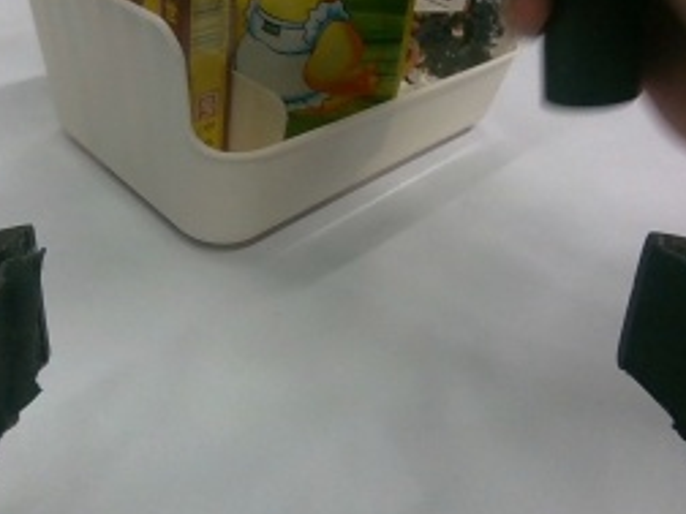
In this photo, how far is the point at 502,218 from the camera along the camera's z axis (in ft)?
0.949

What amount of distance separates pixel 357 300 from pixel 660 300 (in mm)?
149

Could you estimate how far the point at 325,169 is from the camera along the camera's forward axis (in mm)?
240

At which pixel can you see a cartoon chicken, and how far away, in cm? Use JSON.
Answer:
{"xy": [319, 17], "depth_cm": 22.2}

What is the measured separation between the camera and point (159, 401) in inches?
7.07

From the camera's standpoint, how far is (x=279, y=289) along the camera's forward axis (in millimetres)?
225

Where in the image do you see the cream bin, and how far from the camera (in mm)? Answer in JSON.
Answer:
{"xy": [151, 164], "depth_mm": 219}

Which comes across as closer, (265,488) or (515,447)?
(265,488)

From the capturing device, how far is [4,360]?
0.240 ft

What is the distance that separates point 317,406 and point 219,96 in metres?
0.115

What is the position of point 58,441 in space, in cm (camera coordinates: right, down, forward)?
(-8.1, 5.3, 16.3)

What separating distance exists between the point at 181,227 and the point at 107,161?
5.2 cm

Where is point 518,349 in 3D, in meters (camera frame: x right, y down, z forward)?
(0.064, 0.034, 0.228)

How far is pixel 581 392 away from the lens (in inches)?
8.59

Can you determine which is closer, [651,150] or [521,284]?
[521,284]

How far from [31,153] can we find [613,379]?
259mm

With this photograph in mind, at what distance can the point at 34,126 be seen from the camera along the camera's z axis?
0.895 feet

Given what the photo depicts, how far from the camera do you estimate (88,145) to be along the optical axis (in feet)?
0.836

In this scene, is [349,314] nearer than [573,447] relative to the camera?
No
